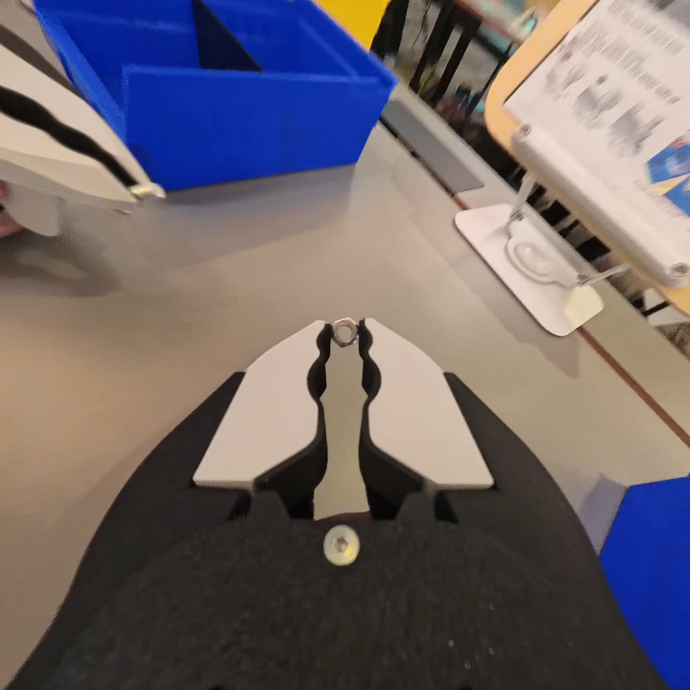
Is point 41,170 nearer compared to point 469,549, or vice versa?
point 469,549

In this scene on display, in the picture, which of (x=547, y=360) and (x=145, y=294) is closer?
(x=145, y=294)

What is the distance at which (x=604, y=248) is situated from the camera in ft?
5.35

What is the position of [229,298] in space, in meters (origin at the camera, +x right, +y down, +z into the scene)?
(-0.101, -0.040, 0.252)

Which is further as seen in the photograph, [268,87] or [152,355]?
[268,87]

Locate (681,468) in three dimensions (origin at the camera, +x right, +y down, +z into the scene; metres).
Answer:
(0.377, 0.138, 0.325)

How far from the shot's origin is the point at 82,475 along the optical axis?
0.550ft

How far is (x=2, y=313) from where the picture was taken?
0.19 metres

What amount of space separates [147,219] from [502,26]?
8.415 feet

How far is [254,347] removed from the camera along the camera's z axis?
0.781 feet

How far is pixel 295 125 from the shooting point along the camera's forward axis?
0.995 ft

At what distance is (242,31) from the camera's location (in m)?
0.37

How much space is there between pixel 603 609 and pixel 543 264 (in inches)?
18.94

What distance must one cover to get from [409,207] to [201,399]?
36.2 centimetres

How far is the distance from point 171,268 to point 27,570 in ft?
0.68

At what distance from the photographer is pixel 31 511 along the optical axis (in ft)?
0.51

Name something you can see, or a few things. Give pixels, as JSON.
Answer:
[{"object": "nut", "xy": [344, 331]}]

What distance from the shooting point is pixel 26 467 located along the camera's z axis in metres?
0.16
